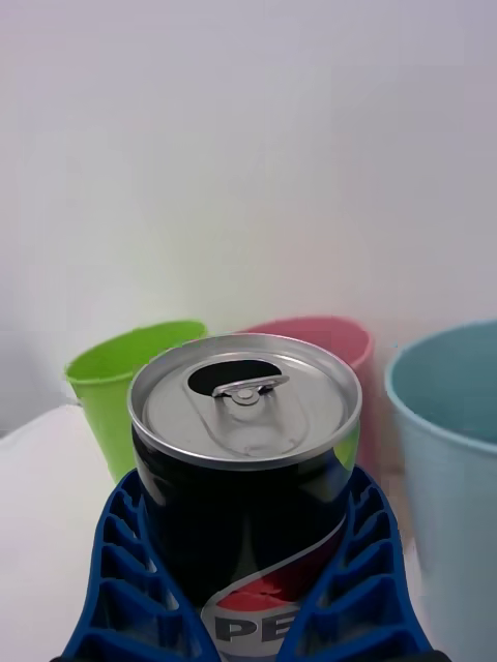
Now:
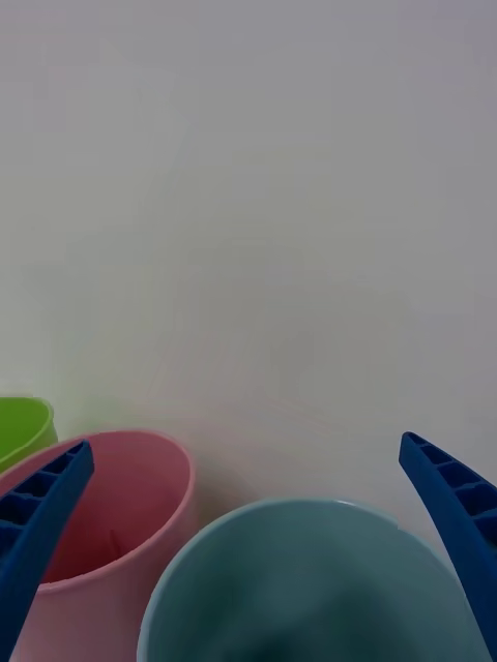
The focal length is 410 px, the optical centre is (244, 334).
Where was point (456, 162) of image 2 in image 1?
out of view
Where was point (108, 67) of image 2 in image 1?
out of view
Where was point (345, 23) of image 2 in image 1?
out of view
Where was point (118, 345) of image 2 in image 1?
[254, 250]
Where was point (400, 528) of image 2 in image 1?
out of view
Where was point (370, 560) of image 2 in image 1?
out of view
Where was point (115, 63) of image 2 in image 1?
out of view
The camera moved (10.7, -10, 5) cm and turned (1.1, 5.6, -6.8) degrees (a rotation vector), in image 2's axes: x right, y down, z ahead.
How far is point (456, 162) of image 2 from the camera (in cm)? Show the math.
In image 1: out of view, so can't triangulate
Depth by eye ~ 27.3 cm
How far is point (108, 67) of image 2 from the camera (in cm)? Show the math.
In image 1: out of view, so can't triangulate
Depth by eye ~ 34.3 cm
